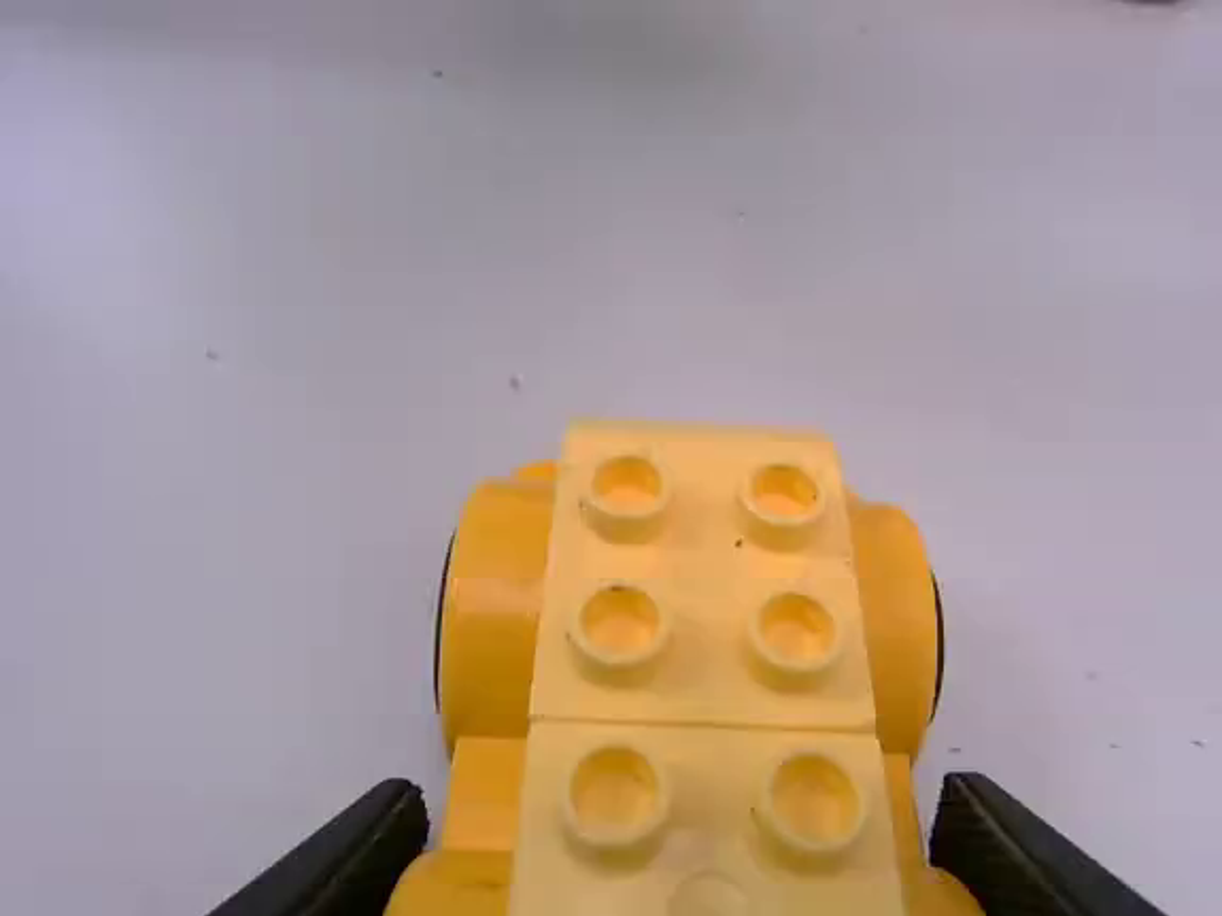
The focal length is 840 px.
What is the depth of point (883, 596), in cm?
9.8
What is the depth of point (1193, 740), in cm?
12.3
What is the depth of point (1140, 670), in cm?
13.0
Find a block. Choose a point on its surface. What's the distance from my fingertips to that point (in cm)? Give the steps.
Where the fingertips would meet: at (688, 825), depth ≈ 9.5 cm
Block: at (706, 872), depth ≈ 6.8 cm
Ahead = object depth - fingertip depth = 6.8 - 9.5 = -2.7 cm
Right of the fingertips ≈ 0.1 cm
Down from the fingertips ≈ -0.6 cm
Total distance = √(ahead² + right² + down²) = √((-2.7)² + 0.1² + (-0.6)²) = 2.8 cm
